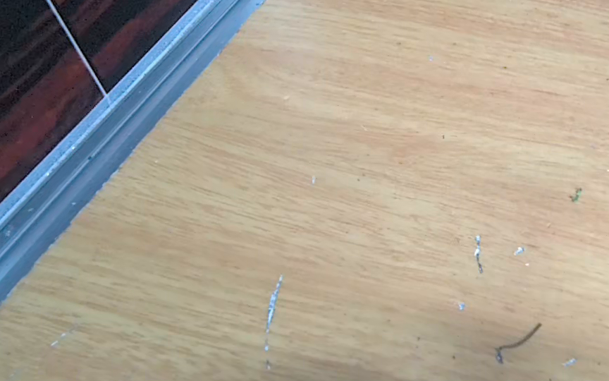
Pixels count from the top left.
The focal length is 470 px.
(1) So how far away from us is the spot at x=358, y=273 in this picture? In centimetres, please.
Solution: Approx. 20.1 centimetres.
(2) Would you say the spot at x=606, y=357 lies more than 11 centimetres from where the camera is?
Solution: Yes.
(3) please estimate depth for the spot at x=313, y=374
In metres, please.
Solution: Approx. 0.178 metres.
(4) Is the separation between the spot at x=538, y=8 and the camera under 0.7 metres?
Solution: Yes.
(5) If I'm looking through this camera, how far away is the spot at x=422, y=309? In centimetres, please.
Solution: Approx. 18.2 centimetres.
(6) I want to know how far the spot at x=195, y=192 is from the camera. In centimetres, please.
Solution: Approx. 25.1 centimetres.
